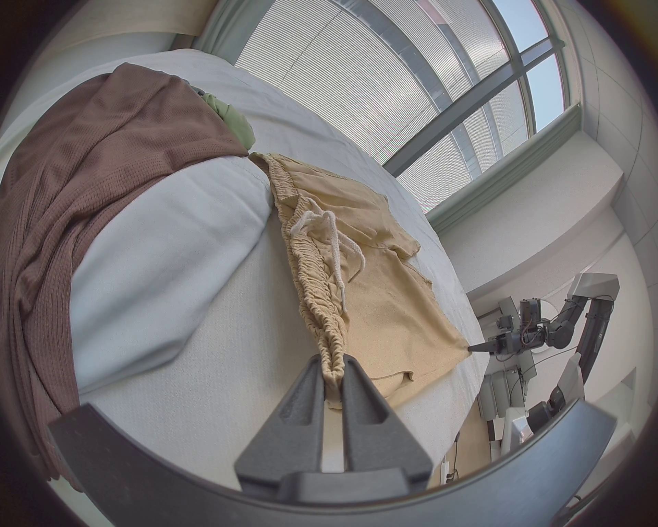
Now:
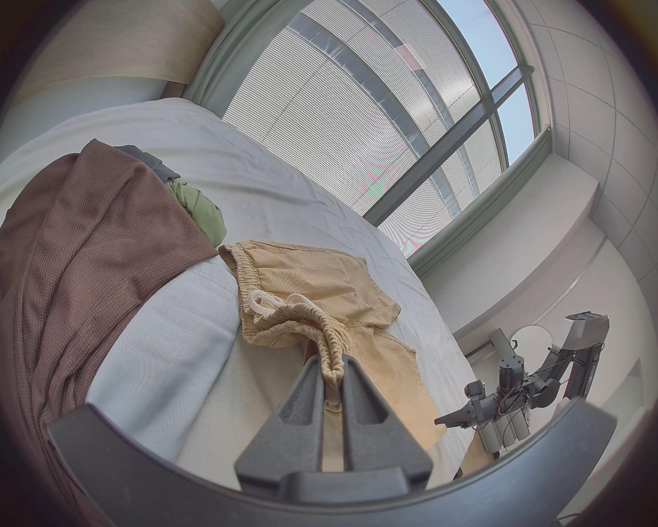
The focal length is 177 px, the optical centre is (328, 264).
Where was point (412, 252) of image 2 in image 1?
[428, 210]
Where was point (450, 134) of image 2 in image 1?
[476, 90]
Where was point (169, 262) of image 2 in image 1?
[204, 145]
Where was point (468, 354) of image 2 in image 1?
[476, 318]
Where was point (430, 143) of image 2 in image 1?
[454, 99]
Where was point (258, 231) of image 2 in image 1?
[282, 151]
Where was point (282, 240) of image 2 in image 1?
[306, 162]
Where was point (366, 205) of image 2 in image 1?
[382, 157]
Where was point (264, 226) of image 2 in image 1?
[288, 148]
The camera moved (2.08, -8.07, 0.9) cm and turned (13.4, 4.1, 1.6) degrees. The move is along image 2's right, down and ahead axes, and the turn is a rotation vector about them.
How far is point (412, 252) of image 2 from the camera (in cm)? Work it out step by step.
In image 1: (428, 210)
Lens distortion: too large to triangulate
Depth by eye ≈ 182.5 cm
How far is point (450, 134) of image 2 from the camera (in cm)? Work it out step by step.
In image 1: (476, 90)
Lens distortion: too large to triangulate
Depth by eye ≈ 101.5 cm
